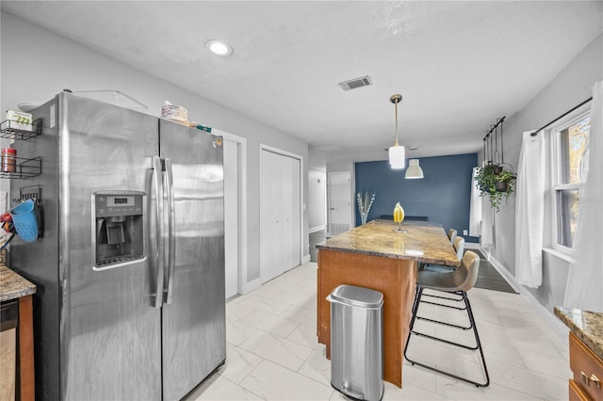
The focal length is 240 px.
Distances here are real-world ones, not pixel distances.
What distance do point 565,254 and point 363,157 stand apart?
4968 mm

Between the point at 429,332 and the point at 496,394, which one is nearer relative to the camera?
the point at 496,394

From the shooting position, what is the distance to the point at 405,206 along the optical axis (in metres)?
6.86

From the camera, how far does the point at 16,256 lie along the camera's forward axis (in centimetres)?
131

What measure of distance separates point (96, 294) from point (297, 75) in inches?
84.2

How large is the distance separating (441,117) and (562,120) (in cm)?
133

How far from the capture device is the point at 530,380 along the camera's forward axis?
5.55 ft

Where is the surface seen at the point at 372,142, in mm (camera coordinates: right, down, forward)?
(1503, -1224, 5020)

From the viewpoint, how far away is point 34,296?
1158 millimetres

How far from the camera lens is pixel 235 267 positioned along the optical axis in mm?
3164

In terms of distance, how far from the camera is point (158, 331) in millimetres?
1367

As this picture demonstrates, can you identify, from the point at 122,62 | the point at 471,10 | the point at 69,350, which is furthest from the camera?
the point at 122,62

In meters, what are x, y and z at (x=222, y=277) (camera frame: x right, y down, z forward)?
(-0.60, 0.58, 1.80)

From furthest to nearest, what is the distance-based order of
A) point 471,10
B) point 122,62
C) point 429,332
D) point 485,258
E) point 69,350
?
point 485,258 > point 429,332 > point 122,62 > point 471,10 > point 69,350

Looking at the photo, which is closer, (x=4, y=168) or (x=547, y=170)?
(x=4, y=168)

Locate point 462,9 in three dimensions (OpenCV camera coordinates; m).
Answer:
(0.98, -1.16, 1.44)

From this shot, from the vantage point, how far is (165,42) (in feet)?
5.62

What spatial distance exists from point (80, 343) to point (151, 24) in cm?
184

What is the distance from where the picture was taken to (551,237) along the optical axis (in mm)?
2559

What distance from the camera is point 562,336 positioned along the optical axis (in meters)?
2.17

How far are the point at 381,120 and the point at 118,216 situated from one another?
135 inches

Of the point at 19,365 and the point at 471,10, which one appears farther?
the point at 471,10

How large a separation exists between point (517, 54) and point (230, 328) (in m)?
3.52
